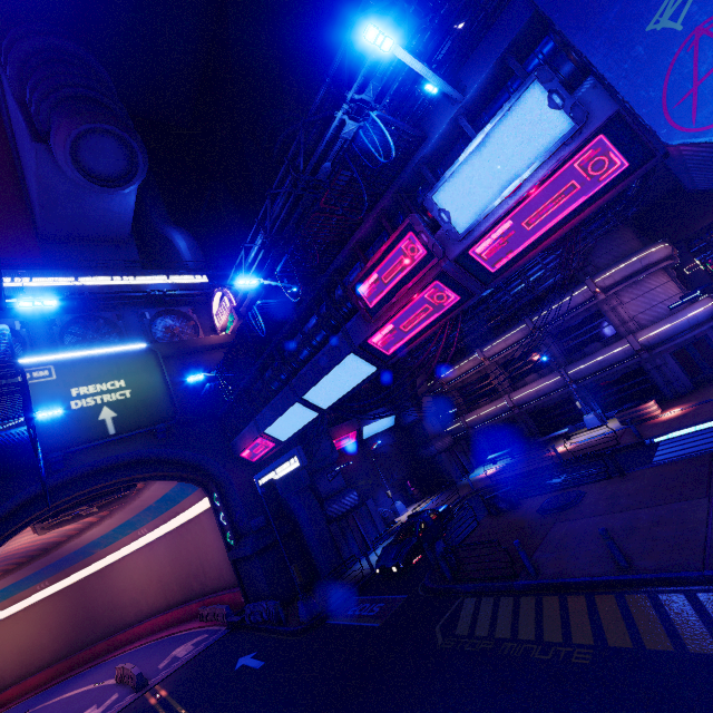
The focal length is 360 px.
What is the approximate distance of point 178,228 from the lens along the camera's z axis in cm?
3784

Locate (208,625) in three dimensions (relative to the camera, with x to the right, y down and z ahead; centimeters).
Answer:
(-1079, 1966, 2605)

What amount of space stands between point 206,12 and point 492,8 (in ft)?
163

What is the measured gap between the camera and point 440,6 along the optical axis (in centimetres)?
1588

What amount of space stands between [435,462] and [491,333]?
12.6 m

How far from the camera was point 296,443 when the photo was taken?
81.3 ft

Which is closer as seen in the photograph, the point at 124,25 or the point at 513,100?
the point at 513,100

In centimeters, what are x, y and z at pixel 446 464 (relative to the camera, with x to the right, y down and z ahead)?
(783, 939, 3112)

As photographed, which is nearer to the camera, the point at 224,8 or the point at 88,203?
the point at 88,203

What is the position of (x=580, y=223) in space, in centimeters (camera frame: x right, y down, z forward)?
(625, -371, 992)

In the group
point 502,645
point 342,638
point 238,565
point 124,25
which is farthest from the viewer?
point 124,25

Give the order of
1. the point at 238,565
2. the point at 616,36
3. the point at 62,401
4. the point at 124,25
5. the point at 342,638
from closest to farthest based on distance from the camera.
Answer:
the point at 616,36, the point at 342,638, the point at 62,401, the point at 238,565, the point at 124,25

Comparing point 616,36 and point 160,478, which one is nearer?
point 616,36

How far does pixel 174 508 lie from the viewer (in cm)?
3156

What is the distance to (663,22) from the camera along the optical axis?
6.32 metres

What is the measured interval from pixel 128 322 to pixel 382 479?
79.0 ft

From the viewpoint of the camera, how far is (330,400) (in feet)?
55.7

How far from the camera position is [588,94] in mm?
7453

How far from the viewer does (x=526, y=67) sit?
8359 millimetres

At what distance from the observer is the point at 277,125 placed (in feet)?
152

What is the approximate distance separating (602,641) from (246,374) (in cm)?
1749

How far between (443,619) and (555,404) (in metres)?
22.1

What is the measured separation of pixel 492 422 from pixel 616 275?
14.8m
